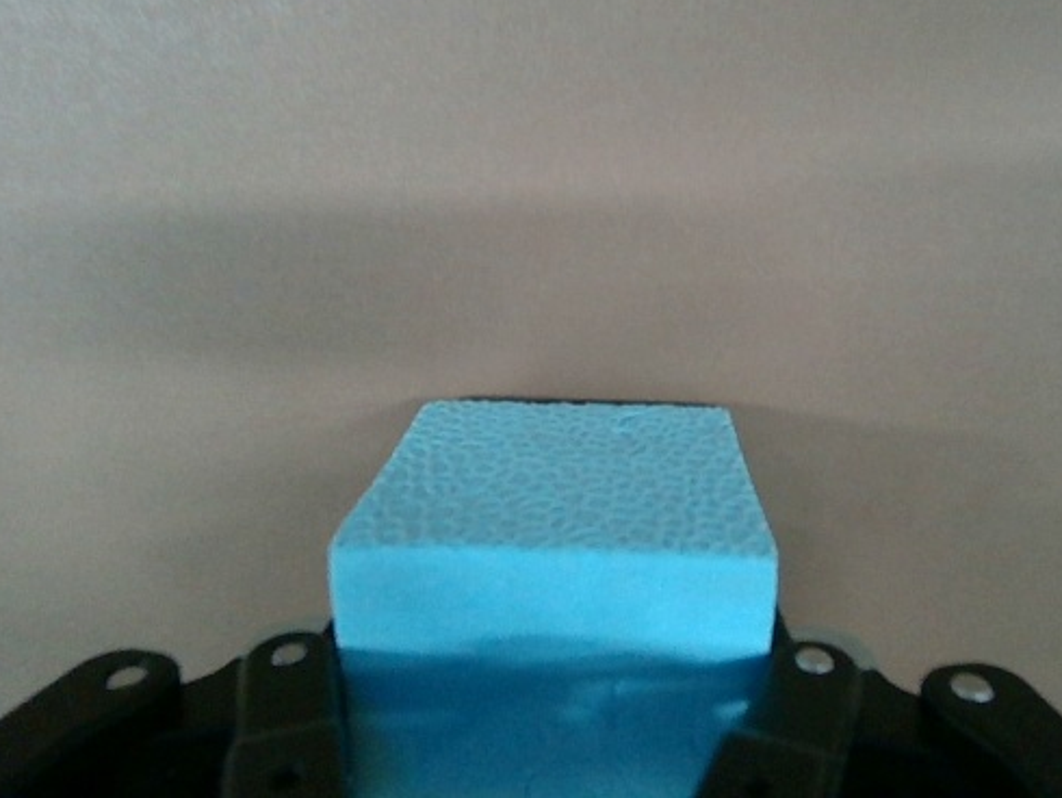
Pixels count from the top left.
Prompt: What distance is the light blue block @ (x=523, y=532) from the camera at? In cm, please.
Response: Roughly 11.1 centimeters

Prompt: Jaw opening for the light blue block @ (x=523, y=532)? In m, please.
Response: Roughly 0.058 meters

